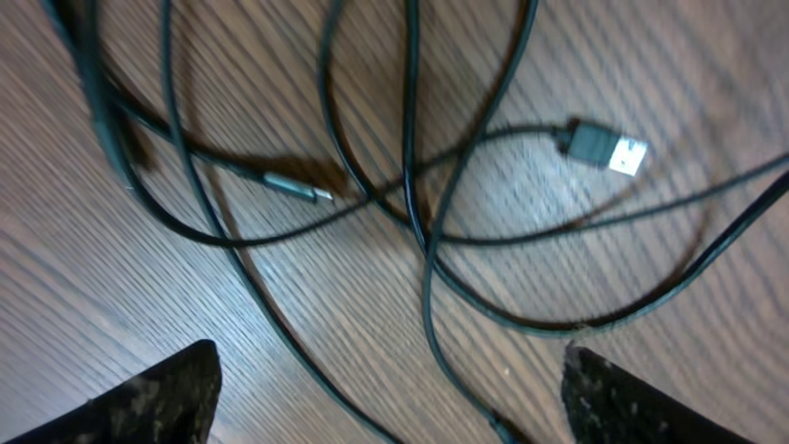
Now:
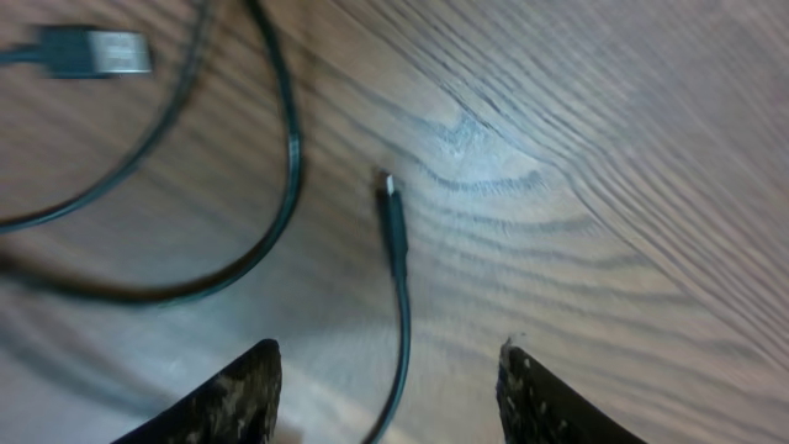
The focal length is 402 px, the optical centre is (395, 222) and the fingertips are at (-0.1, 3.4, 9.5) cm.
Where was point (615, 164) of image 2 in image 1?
out of view
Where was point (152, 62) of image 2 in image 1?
[639, 167]
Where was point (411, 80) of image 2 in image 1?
out of view
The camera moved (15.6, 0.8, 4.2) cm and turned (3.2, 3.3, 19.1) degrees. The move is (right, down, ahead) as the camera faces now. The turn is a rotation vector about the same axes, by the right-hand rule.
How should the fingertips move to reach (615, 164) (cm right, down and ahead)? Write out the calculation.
In image 1: out of view, so can't triangulate
Depth by eye: about 15.9 cm
Right of the camera = (x - centre x) * depth / focal length = (615 - 395) * 15.9 / 402 = 8.7 cm
Down from the camera = (y - centre y) * depth / focal length = (164 - 222) * 15.9 / 402 = -2.3 cm
Offset = (right, down, depth) - fingertips = (8.7, -2.3, 15.9) - (-0.1, 3.4, 9.5) = (8.8, -5.7, 6.4) cm
Between the fingers? no
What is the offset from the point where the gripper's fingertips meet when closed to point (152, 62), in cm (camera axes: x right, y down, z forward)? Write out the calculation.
In image 1: (639, 167)
Lens distortion: small
Without the rotation = (639, 167) rotated by (-3.2, -3.3, -19.1) degrees = (580, 121)
Disparity in x = 580 - 152 = 428 px
Pixels from centre = 580 - 395 = 185 px
Depth = (focal length * move right - pixels from centre * move ahead) / disparity = (402 * 15.6 - 185 * 4.2) / 428 = (6271.2 - 777) / 428 = 5494.2 / 428 = 12.8 cm
Right of the camera = (x - centre x) * depth / focal length = (152 - 395) * 12.8 / 402 = -7.7 cm
Down from the camera = (y - centre y) * depth / focal length = (62 - 222) * 12.8 / 402 = -5.1 cm
Offset = (right, down, depth) - fingertips = (-7.7, -5.1, 12.8) - (-0.1, 3.4, 9.5) = (-7.6, -8.5, 3.3) cm
Between the fingers? no
